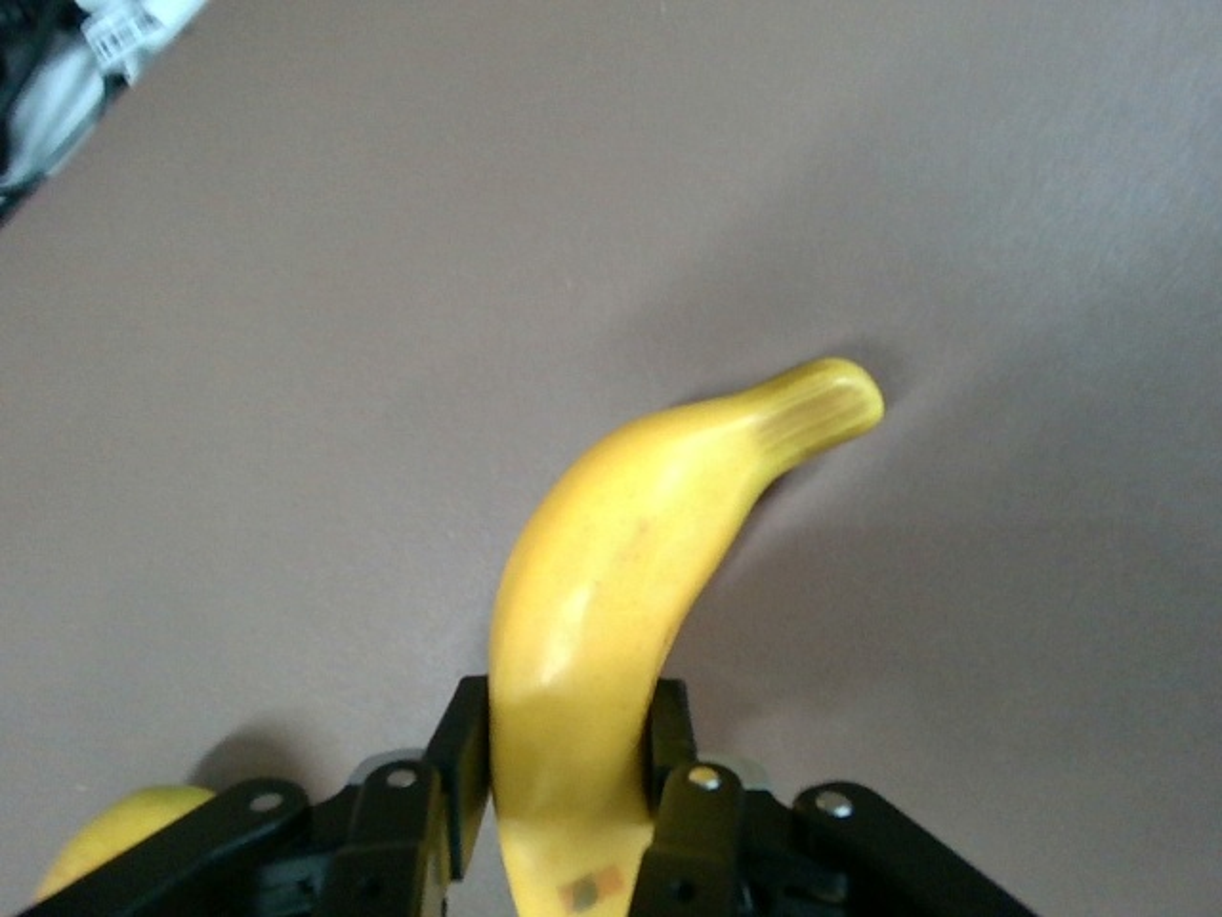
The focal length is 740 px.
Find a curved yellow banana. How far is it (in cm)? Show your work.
Position in the image: (613, 558)
Edges: (504, 857), (745, 390)
Apparent size = sqrt((745 - 504)^2 + (857 - 390)^2) = 526 px
Actual size ≈ 10.3 cm
Distance = focal length * actual size / apparent size = 740 * 10.3 / 526 = 14.5 cm
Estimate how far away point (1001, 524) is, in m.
0.158
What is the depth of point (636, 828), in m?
0.141
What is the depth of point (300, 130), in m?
0.199
